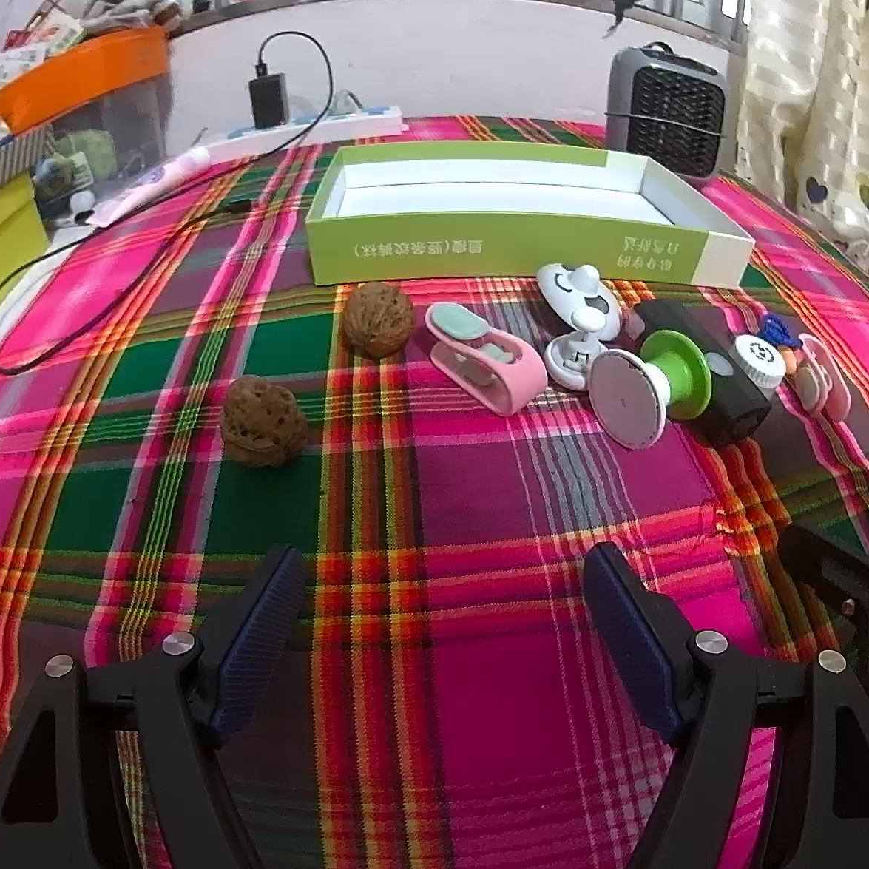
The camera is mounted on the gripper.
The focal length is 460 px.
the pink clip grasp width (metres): 0.025
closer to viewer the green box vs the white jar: white jar
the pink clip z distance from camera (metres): 0.145
